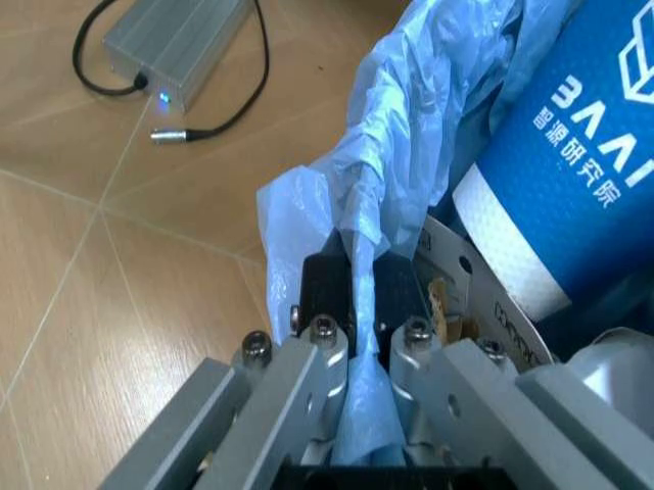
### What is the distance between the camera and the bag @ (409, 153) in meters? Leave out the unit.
0.114

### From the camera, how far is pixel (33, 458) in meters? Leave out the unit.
0.354

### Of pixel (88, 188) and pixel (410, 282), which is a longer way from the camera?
pixel (88, 188)

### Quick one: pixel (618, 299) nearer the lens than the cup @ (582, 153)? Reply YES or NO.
NO.

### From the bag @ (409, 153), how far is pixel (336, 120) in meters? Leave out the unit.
0.527

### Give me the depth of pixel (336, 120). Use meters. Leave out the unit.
0.619

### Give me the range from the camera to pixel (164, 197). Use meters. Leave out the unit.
0.487

